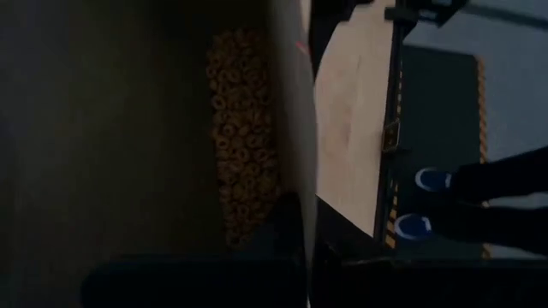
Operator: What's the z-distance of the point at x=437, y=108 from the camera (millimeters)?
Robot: 1531 mm.
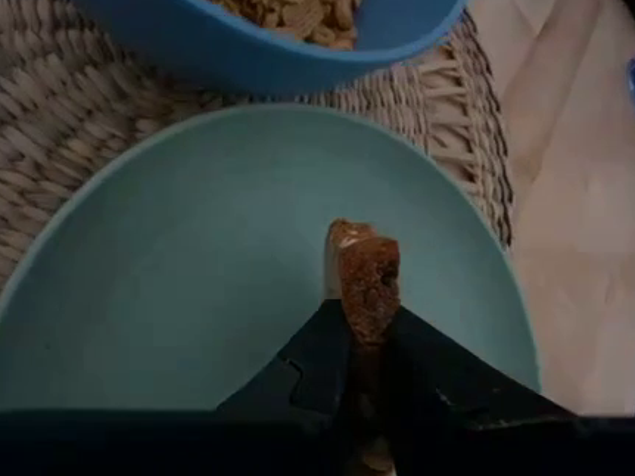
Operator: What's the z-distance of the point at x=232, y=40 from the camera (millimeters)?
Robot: 108 mm.
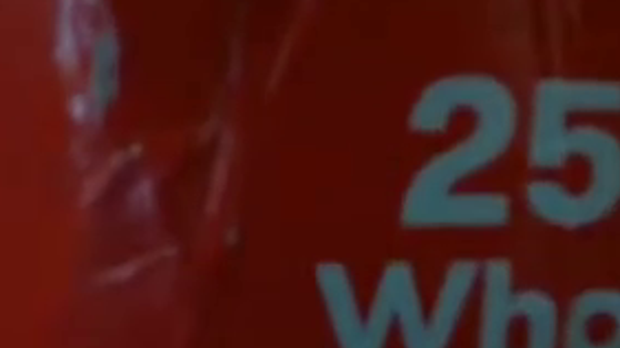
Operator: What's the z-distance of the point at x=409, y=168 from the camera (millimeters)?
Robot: 56 mm.
